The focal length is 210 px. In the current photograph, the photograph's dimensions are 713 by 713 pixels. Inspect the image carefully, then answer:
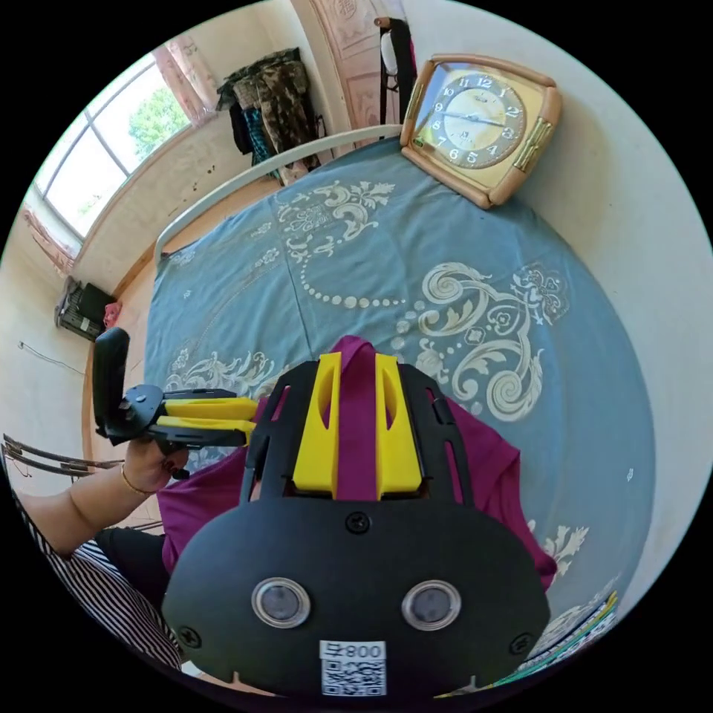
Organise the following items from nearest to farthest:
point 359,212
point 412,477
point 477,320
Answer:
point 412,477 < point 477,320 < point 359,212

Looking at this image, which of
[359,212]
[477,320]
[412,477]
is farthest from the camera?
[359,212]

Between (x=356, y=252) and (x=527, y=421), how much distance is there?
350 millimetres

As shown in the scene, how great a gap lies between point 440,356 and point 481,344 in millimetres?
59

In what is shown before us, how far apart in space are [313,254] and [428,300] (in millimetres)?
211

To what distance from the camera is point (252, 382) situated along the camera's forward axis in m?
0.286

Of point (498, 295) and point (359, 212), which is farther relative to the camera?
point (359, 212)

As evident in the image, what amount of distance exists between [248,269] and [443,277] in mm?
352

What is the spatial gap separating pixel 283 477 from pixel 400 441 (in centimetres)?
4.3

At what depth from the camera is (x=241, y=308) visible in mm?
330

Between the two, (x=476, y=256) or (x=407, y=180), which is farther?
(x=407, y=180)

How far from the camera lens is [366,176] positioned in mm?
379

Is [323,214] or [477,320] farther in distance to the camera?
[323,214]

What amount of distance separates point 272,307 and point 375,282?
16.6 cm

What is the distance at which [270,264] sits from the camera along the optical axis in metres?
0.346

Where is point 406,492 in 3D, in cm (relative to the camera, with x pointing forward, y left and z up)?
(6.0, -1.7, -4.2)

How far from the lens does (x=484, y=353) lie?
0.774 ft

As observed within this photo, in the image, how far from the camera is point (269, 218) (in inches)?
15.54

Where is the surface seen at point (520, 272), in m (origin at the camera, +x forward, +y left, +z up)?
(0.253, -0.266, 0.144)

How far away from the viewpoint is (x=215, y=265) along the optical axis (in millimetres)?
386

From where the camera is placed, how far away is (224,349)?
31.5 centimetres

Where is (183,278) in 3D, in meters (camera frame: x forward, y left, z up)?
(0.407, 0.441, 0.218)

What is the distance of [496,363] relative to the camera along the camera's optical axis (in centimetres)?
22.9
